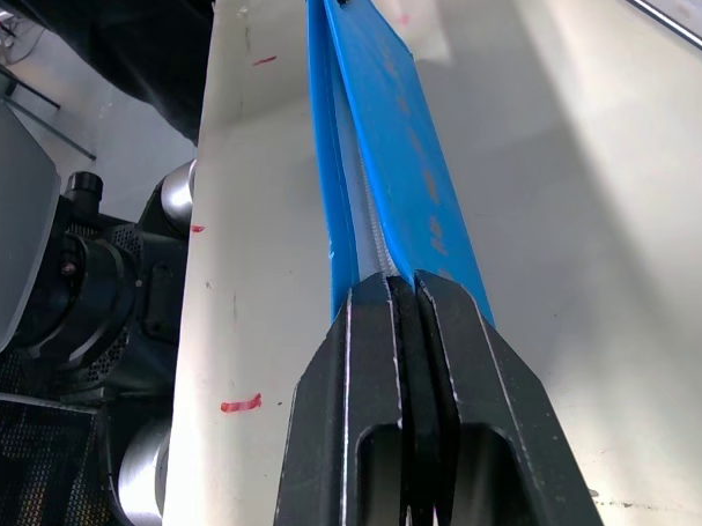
The depth of the spot at pixel (656,133) is 6.2 in.
The segment joining the spot at pixel (193,261) and the spot at pixel (642,125) has a length of 7.9 in.
Relative to the camera, the spot at pixel (193,261) sits at a depth of 9.0 in.
Of the spot at pixel (553,187) and the spot at pixel (659,387), nearest the camera position is the spot at pixel (659,387).
The distance separating the spot at pixel (654,373) and the spot at pixel (656,133) is roughly 3.3 in.
